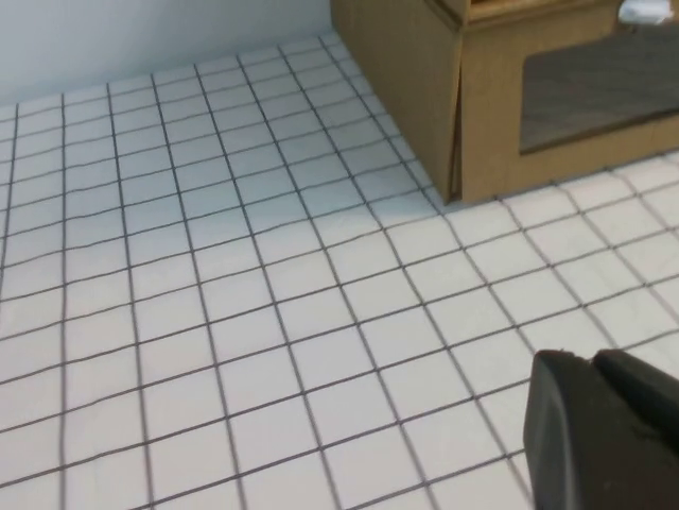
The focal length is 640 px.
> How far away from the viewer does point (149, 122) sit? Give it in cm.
Around 63.6 centimeters.
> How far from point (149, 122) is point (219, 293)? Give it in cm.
Around 25.7 centimeters.
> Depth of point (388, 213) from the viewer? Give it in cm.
Around 50.8 centimeters.
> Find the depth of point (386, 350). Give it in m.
Around 0.413 meters.
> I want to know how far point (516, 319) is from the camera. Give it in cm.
Around 42.2 centimeters.
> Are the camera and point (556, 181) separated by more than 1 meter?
No.
